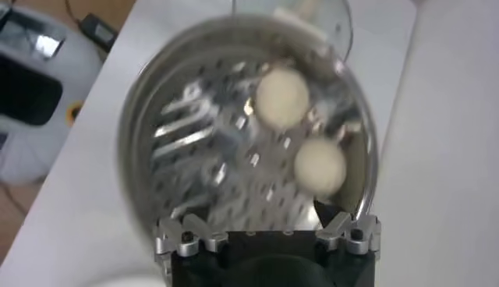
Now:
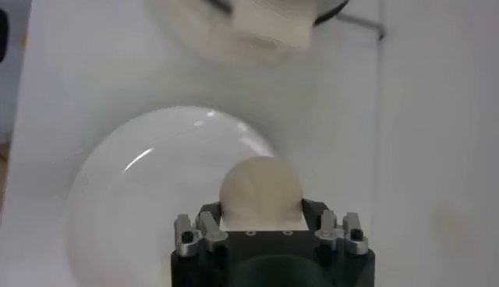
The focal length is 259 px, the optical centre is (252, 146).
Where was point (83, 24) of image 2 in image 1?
[86, 185]
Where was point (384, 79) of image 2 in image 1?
hidden
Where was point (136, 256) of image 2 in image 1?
out of view
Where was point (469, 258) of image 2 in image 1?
out of view
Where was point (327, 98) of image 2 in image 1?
hidden
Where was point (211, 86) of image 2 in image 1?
hidden
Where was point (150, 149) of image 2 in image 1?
out of view
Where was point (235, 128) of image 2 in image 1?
out of view
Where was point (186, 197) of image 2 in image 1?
out of view
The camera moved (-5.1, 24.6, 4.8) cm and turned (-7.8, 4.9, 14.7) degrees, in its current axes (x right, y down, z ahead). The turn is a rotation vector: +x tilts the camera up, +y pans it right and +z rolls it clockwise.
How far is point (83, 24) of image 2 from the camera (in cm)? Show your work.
Same point in image 1: (86, 185)
Lens distortion: small
Without the rotation = (86, 185) rotated by (7.8, -4.9, -14.7) degrees = (69, 196)
Parallax in y = 196 − 24 = 172 px
Pixels from centre = 196 − 146 = 50 px
Depth = (focal length × move down − pixels from centre × move ahead) ÷ parallax = (259 × 24.6 − 50 × 4.8) ÷ 172 = (6371.4 − 240) ÷ 172 = 6131.4 ÷ 172 = 35.6 cm
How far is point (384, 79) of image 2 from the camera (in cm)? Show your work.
Same point in image 1: hidden, so can't triangulate
Estimated depth ≈ 53.2 cm
